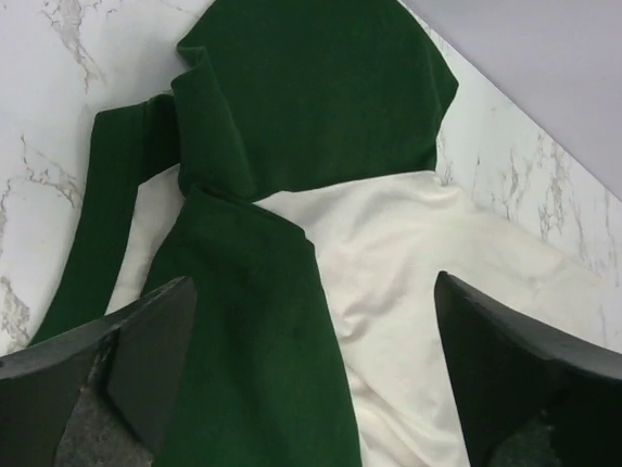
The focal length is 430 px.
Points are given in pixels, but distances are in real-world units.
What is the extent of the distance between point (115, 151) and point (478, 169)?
1.111 ft

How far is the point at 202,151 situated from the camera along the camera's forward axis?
8.66 inches

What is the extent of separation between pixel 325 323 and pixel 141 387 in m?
0.169

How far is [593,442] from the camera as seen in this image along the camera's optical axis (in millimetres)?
63

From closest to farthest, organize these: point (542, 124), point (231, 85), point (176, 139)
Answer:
point (176, 139) → point (231, 85) → point (542, 124)

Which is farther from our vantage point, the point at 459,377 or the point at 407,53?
the point at 407,53

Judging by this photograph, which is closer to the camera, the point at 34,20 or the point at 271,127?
the point at 34,20

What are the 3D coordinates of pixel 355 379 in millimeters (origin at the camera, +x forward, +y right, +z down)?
(319, 34, 110)

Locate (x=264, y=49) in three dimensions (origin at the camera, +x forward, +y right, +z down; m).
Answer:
(0.277, -0.030, -0.120)

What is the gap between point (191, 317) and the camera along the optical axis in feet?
0.476

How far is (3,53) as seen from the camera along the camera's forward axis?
20.2 centimetres

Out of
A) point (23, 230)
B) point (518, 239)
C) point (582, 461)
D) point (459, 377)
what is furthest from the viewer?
point (518, 239)

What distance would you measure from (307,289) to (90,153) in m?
0.139

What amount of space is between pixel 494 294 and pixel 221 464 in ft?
1.028

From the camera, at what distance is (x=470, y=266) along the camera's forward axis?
1.350 feet

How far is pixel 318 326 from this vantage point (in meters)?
0.262

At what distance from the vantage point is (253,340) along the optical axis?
0.255 m

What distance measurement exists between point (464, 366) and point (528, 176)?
43.0 cm

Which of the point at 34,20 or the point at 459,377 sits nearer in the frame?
the point at 459,377

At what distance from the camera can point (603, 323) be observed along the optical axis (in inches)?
23.52

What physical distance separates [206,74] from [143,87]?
0.165 feet

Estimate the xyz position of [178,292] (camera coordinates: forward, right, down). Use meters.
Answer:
(0.132, -0.041, 0.018)

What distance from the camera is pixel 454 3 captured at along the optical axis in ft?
1.172
